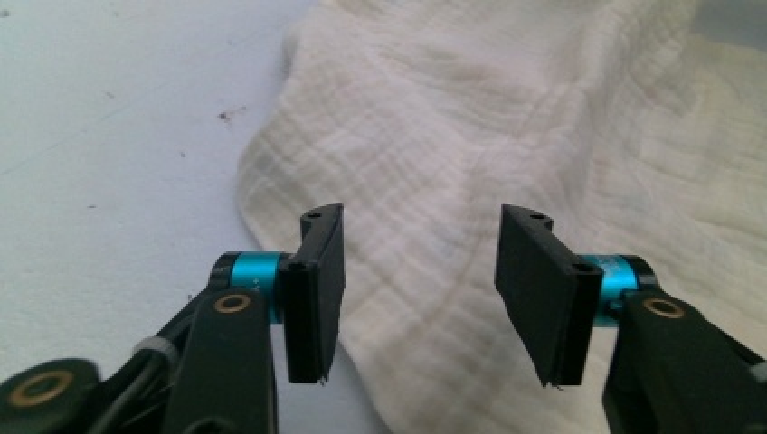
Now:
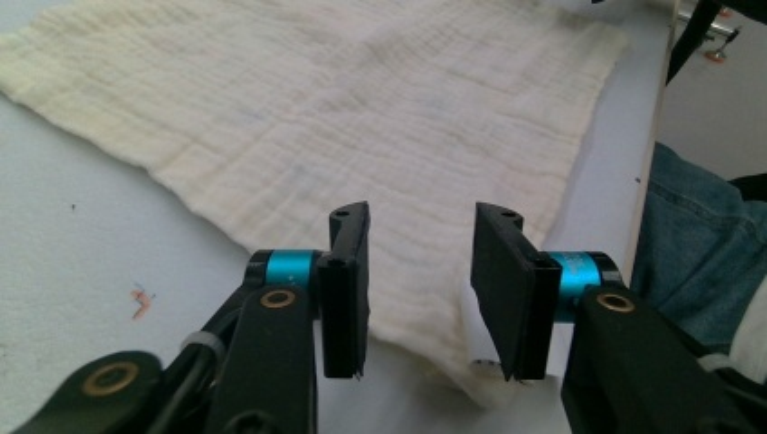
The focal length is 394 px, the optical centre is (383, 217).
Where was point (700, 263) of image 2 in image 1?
out of view
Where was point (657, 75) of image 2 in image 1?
out of view
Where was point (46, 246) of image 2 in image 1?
hidden
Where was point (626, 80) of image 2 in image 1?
out of view
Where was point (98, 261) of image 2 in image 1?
hidden
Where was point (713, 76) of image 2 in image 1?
out of view
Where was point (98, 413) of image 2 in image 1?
on the gripper
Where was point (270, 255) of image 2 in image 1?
on the gripper
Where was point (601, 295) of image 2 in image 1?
on the gripper
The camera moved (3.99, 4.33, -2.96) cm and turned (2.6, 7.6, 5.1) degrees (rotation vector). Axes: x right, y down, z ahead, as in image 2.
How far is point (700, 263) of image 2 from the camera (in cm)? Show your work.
In image 1: out of view, so can't triangulate
Depth ≈ 27.9 cm
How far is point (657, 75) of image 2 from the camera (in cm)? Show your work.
In image 1: out of view, so can't triangulate
Depth ≈ 26.7 cm
